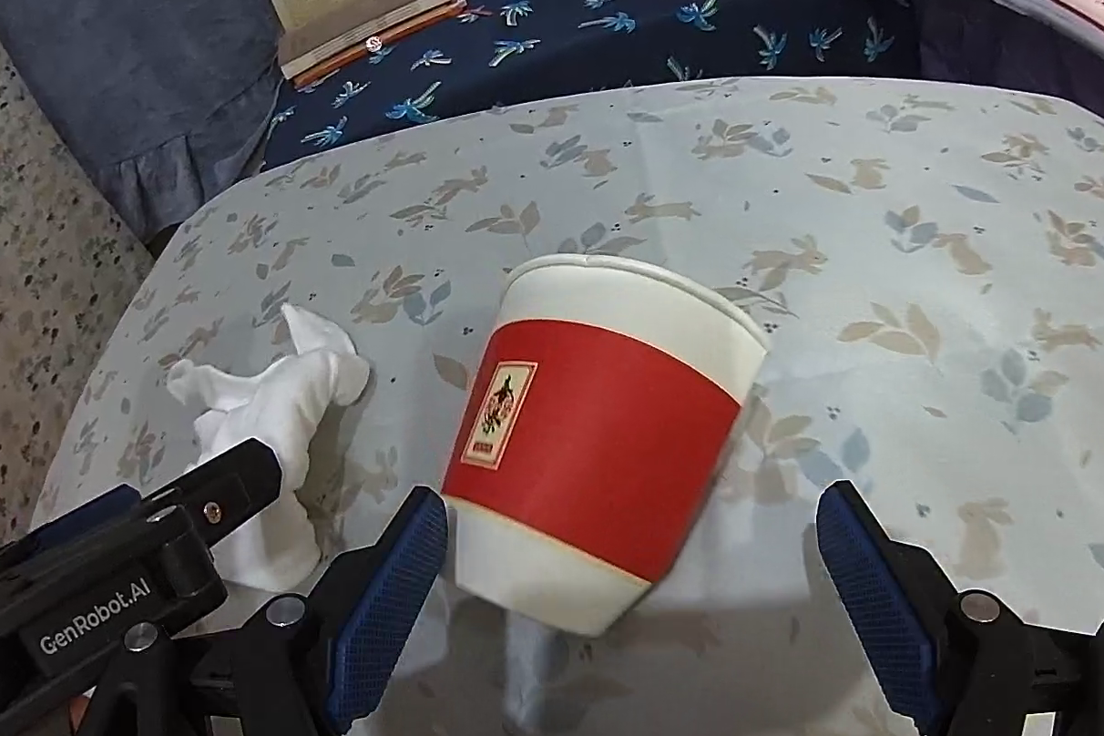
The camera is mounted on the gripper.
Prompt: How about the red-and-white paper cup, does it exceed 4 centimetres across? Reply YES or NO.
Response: YES

